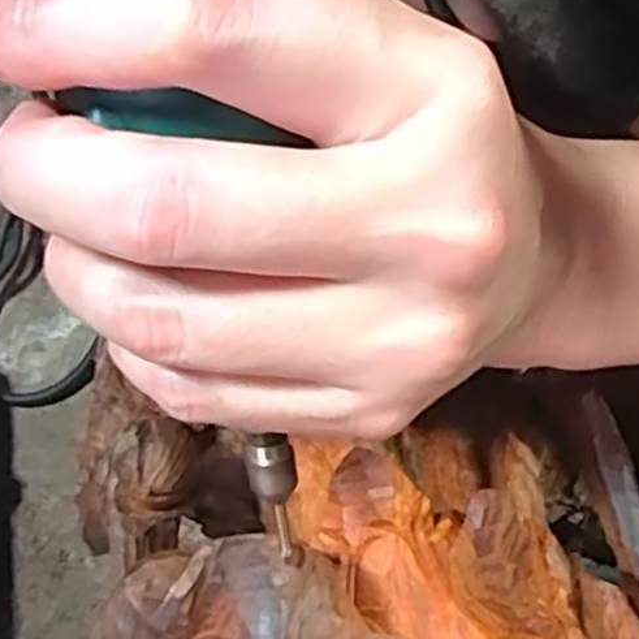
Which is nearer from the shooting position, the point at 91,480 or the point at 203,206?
the point at 203,206

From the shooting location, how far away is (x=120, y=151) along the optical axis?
13.2 centimetres

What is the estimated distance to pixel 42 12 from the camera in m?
0.13

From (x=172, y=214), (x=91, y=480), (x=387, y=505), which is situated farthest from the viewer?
(x=91, y=480)

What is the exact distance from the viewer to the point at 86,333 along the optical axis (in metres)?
0.50

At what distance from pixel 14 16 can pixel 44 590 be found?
364 mm

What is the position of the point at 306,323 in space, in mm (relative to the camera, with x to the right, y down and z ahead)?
(-2, 1, 148)

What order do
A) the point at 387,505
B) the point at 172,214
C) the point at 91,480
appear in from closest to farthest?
the point at 172,214 → the point at 387,505 → the point at 91,480

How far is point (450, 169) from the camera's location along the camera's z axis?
0.468ft

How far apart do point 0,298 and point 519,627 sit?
376 millimetres

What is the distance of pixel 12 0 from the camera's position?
13.7cm

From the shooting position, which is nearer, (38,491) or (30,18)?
(30,18)

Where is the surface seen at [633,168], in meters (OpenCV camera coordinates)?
(0.073, -0.035, 0.214)

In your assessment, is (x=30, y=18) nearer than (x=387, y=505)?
Yes

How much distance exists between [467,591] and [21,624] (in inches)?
11.43

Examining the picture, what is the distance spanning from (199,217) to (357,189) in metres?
0.02

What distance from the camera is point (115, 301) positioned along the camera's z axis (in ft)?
0.49

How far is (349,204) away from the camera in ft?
0.45

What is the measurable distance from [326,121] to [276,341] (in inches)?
1.40

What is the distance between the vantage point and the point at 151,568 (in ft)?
0.72

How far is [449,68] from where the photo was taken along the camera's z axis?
14.1cm

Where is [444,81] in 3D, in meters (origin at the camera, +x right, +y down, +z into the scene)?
(0.019, -0.036, 0.141)

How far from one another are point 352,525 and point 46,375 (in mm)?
299
